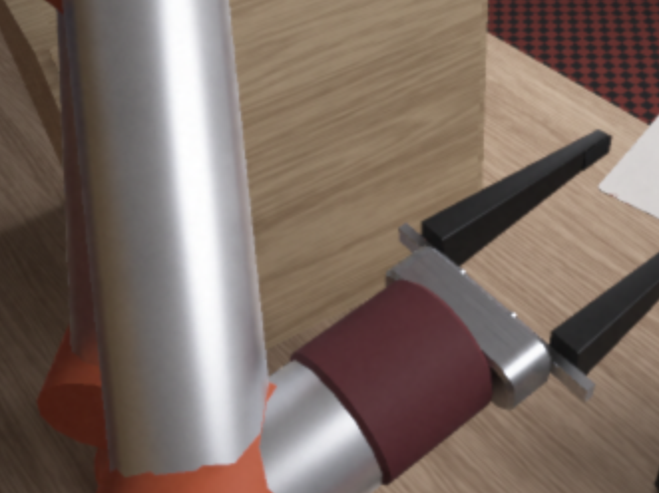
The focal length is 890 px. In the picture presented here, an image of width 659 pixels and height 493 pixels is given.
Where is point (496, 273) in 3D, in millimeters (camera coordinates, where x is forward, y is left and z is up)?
(892, -170, -28)

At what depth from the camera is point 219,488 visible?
335 millimetres

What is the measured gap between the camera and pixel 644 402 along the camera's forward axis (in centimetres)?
77.0

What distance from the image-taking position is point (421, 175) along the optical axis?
0.810m

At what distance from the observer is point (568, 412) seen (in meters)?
0.772

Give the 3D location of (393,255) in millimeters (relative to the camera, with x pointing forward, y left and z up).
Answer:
(863, -62, -9)

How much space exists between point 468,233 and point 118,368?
0.187m

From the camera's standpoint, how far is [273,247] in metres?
0.775

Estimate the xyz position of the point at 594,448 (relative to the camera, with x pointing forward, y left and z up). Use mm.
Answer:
(745, -228, -174)

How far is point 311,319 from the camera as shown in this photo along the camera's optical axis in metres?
0.863

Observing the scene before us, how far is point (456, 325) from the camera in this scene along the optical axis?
14.86 inches

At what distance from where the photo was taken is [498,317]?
39.7 centimetres

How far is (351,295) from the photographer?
2.855 ft
